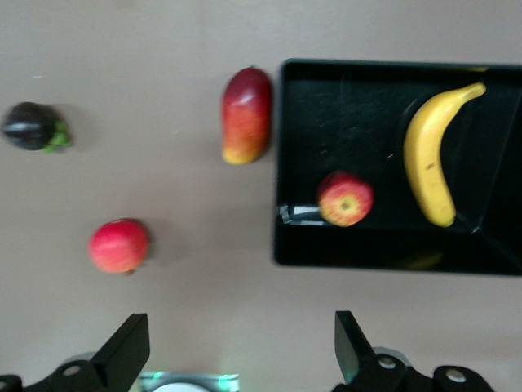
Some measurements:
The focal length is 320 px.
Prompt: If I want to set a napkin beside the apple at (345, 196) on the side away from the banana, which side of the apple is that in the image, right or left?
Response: left

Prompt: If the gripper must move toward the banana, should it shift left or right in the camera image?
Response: right

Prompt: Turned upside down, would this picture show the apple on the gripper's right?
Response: no

